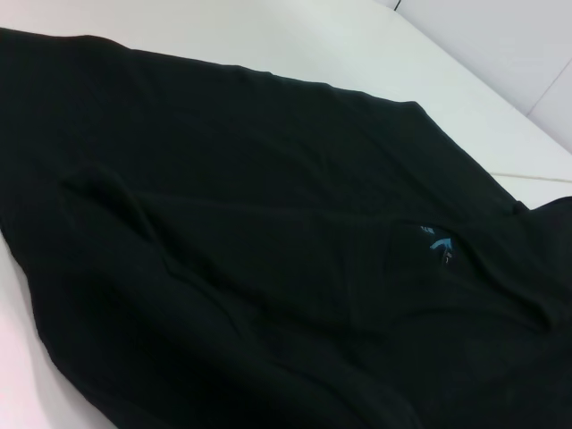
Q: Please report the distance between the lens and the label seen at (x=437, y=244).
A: 43 centimeters.
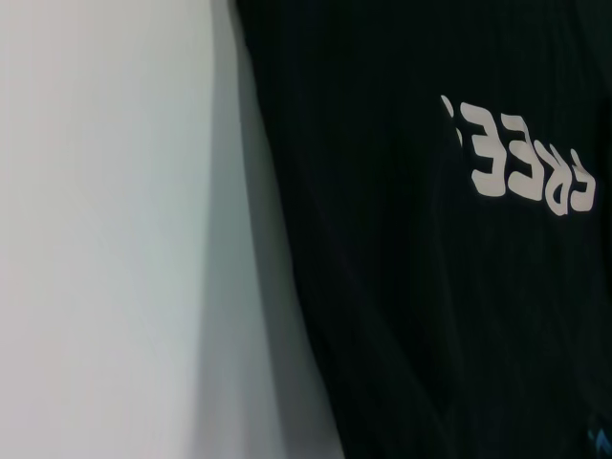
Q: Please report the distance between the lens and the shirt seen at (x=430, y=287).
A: 25 centimeters.
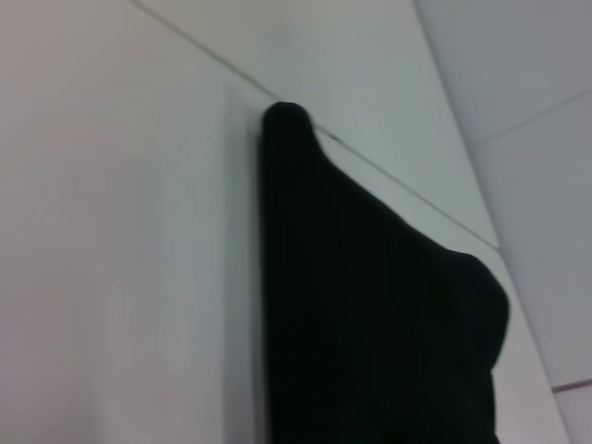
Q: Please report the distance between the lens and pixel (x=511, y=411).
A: 57 centimeters.
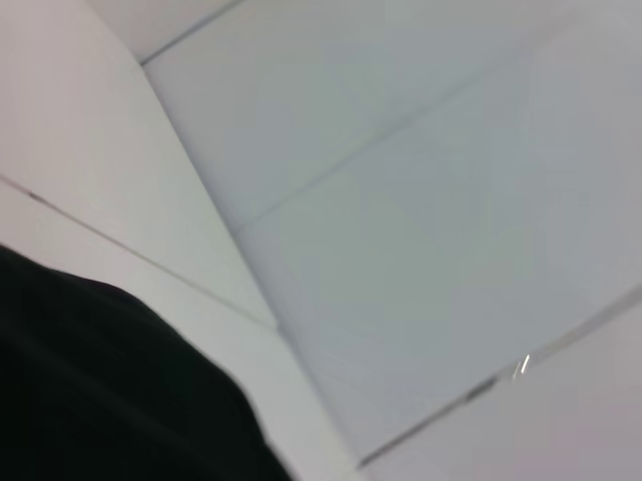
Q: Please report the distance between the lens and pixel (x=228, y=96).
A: 98 centimeters.
